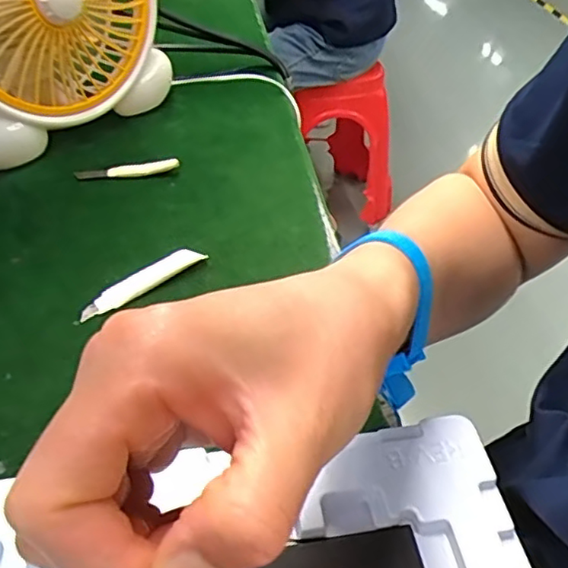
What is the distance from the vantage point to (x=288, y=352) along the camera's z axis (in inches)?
6.24

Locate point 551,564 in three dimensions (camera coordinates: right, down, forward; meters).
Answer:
(0.109, 0.114, 0.247)

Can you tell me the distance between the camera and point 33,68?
1.859ft

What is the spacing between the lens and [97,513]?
0.14 metres

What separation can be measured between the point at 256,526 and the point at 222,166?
426mm

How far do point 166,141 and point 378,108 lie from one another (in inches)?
40.04

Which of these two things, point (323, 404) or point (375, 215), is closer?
point (323, 404)

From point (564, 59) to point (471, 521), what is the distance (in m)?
0.22

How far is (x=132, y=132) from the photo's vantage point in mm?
570

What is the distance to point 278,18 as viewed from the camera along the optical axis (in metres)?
1.30

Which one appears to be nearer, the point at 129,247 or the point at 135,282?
the point at 135,282

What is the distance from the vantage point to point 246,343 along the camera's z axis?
0.504ft

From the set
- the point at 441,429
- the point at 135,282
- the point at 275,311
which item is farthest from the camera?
the point at 135,282

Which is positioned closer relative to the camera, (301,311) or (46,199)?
(301,311)

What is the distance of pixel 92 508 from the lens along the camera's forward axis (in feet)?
0.44

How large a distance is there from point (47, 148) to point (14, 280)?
0.17 metres

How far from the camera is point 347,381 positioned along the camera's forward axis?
6.45 inches

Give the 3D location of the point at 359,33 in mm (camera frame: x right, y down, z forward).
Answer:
(164, -542, 1313)

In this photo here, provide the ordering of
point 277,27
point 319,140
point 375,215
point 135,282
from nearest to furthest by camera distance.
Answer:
1. point 135,282
2. point 277,27
3. point 375,215
4. point 319,140

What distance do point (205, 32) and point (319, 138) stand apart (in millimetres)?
1207

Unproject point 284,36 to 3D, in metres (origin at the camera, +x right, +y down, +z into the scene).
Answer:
(0.001, -0.525, 1.288)

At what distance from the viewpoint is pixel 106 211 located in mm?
478

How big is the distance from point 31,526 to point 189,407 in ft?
0.14
